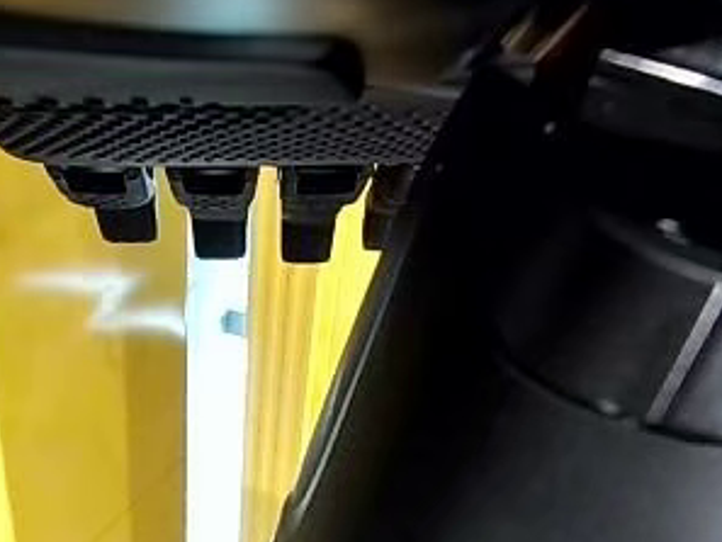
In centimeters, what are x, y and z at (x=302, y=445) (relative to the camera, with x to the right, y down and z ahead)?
(-3.6, 10.7, 43.9)

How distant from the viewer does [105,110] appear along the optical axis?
0.074m

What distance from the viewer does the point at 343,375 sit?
0.231 feet

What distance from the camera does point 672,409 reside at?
5.3cm

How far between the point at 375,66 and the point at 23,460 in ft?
2.548

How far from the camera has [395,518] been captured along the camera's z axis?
6.2 centimetres

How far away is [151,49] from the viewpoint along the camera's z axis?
0.056 m

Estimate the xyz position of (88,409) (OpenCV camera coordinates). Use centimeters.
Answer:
(-30.7, 15.7, 79.1)

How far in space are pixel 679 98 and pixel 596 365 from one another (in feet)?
0.063

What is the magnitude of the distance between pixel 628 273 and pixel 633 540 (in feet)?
0.070

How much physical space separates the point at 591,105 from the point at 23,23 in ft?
0.137

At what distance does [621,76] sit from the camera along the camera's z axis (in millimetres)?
54

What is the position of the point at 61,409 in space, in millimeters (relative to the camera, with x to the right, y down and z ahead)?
(-322, 150, 752)

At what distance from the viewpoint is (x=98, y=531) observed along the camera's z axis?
86.2cm

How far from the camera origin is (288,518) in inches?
2.99

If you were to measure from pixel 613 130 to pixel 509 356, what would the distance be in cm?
1.7

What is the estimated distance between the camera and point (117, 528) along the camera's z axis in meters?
0.900
